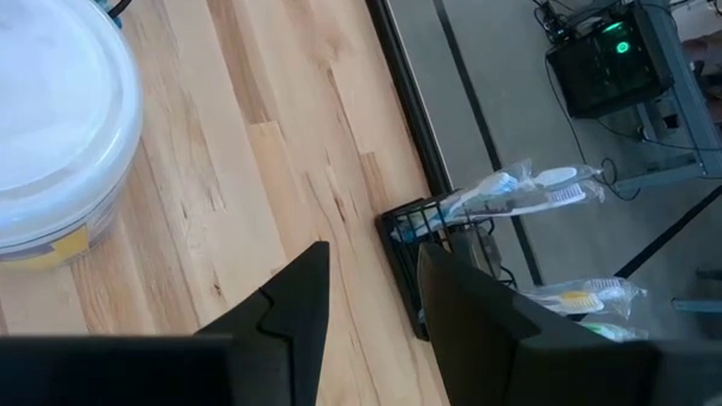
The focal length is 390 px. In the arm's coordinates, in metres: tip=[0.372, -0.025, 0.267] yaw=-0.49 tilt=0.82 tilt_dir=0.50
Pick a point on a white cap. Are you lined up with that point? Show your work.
White cap: pixel (47, 83)
Going straight down, the gripper lands at: (186, 293)
Offset right in the image ≈ -0.092 m
Offset up in the image ≈ 0.060 m
Image right, in the arm's axes = (cos(yaw), sin(yaw)) = (cos(-0.49), sin(-0.49)) = (0.882, -0.471)
Image up, in the arm's axes = (-sin(yaw), cos(yaw)) = (0.471, 0.882)
Move = offset right × image right + offset up × image up = -0.092 × (0.882, -0.471) + 0.060 × (0.471, 0.882) = (-0.053, 0.096) m
Target = tip + move = (0.372, -0.025) + (-0.053, 0.096) = (0.319, 0.071) m
Distance to move = √((-0.053)² + 0.096²) = 0.110 m
Lined up (within 0.02 m)? 0.110 ≥ 0.02, so no
